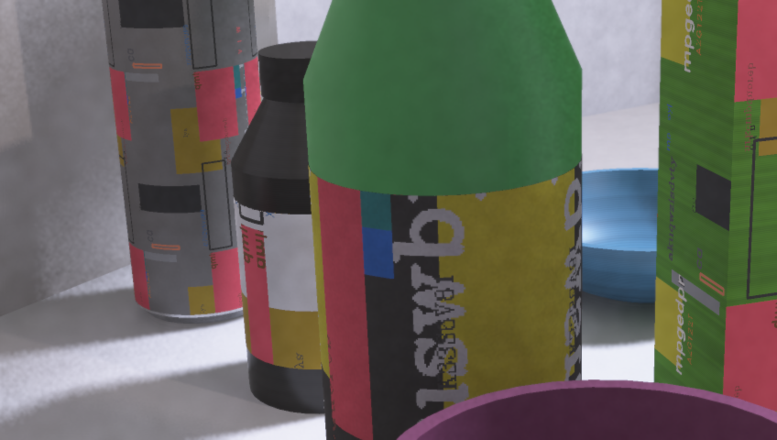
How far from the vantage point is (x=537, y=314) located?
0.25m

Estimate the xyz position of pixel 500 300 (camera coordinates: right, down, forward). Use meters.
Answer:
(0.022, 0.015, 0.248)

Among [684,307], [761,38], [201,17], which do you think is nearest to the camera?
[761,38]

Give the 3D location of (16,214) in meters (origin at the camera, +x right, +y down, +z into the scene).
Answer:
(-0.141, -0.002, 0.484)

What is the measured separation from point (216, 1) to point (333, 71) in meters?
0.20

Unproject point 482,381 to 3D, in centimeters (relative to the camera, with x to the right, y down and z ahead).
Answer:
(1.8, 3.2, 25.2)

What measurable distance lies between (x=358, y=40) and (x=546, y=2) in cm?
3.8

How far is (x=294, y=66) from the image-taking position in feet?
1.22

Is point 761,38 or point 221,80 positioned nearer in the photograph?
point 761,38

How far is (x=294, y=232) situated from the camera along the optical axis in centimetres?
37.7

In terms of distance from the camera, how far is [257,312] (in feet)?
1.29

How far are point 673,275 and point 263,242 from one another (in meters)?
0.12

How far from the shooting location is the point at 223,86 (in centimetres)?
44.4

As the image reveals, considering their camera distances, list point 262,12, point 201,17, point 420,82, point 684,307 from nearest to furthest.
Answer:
point 420,82 → point 684,307 → point 201,17 → point 262,12

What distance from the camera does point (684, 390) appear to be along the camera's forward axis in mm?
216

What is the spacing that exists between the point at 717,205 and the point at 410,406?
122mm

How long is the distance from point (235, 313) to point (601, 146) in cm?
309.1

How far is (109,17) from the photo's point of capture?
0.44 m

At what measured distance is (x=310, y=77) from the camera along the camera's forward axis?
0.25 metres

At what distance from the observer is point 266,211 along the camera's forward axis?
379 millimetres

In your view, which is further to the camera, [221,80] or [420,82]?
[221,80]

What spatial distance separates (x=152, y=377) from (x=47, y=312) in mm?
82
